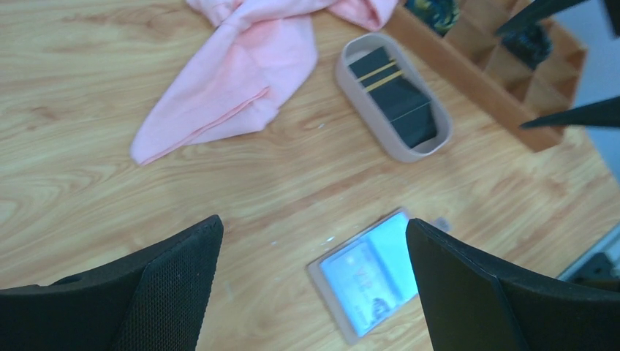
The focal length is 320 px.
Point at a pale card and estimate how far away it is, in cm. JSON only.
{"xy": [362, 272], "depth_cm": 37.9}
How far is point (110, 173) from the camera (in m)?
0.335
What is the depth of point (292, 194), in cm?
39.2
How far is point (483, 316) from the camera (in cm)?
8.0
